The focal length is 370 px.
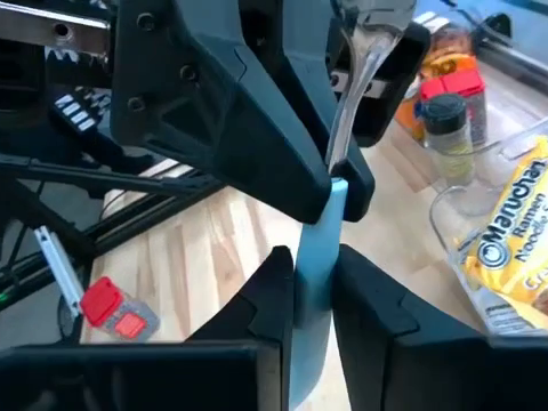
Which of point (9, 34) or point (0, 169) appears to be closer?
point (9, 34)

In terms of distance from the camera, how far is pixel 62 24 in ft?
0.35

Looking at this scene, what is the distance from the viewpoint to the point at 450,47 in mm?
443

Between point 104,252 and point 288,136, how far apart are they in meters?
0.67

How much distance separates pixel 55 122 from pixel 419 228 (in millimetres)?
1659

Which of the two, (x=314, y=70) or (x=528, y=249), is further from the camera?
(x=528, y=249)

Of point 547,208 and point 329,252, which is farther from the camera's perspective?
point 547,208

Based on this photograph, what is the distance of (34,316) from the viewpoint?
208.1 centimetres

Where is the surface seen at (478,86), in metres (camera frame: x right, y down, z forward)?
(0.229, -0.133, 0.406)

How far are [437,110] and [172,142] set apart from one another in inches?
13.25

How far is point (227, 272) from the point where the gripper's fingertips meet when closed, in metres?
0.41

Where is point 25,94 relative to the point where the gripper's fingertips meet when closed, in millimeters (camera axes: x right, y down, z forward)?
(-92, -54, 11)

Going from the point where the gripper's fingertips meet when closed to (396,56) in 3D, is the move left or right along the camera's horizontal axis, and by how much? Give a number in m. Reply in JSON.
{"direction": "right", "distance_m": 0.044}

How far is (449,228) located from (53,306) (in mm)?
2244

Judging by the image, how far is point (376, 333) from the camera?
0.07 metres

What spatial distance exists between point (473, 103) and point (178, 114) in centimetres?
40.5

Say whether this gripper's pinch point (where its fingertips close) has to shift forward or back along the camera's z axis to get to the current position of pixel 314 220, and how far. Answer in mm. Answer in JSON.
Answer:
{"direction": "back", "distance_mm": 25}

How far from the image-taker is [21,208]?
1.863ft

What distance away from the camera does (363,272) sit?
3.46 inches

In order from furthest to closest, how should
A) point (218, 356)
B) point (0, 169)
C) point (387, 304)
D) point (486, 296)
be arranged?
point (0, 169) > point (486, 296) > point (387, 304) > point (218, 356)

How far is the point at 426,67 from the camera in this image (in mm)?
452

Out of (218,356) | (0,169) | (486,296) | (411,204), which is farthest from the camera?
(0,169)

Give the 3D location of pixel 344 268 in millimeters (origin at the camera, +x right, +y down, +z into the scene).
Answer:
(17, 15, 90)

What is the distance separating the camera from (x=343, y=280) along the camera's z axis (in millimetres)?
88

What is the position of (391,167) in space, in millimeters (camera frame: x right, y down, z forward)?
(158, -52, 498)

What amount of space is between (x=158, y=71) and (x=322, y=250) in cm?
7.1

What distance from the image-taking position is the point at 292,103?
10.4 centimetres
